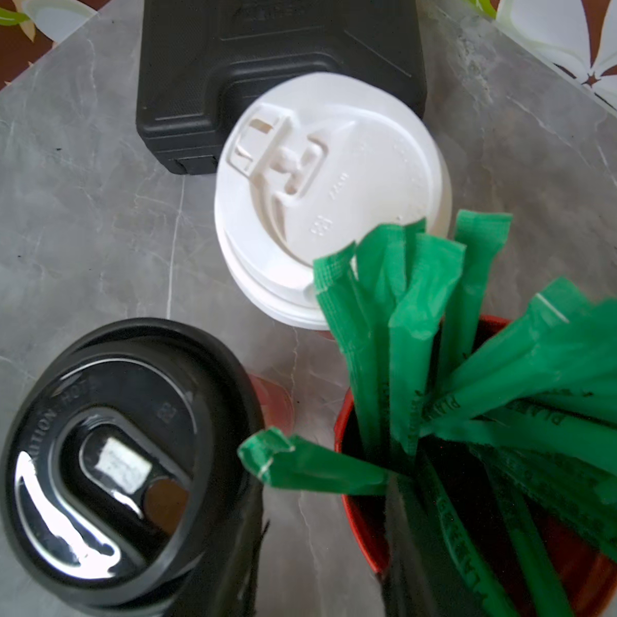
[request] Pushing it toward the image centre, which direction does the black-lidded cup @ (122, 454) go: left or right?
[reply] right
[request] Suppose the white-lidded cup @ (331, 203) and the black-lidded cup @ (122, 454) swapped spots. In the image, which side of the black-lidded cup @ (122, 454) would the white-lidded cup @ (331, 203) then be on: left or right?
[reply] left
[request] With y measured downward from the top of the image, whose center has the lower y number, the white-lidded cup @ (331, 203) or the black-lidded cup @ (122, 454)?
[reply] the white-lidded cup
